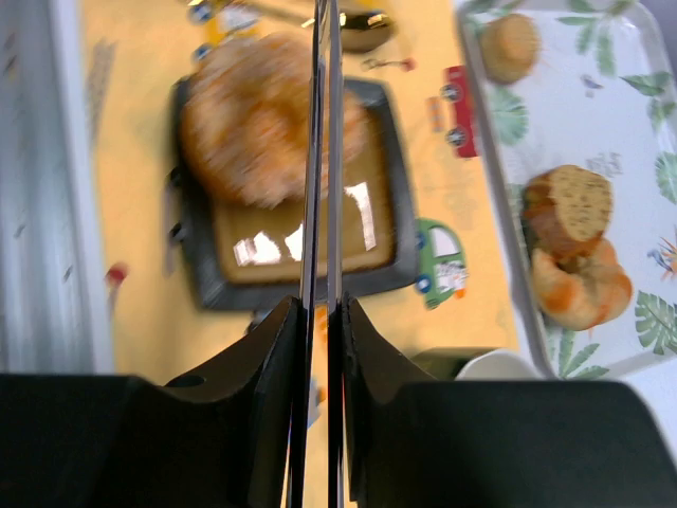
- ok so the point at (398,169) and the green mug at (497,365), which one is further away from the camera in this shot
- Farther: the point at (398,169)
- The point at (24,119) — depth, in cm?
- Close to 31.2 cm.
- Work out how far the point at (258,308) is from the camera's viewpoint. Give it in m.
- Roughly 0.329 m.
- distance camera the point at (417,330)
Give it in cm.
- Maybe 38.9 cm.
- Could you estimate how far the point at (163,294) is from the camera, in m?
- It's roughly 0.324 m from the lens.
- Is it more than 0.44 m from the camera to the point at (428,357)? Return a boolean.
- false
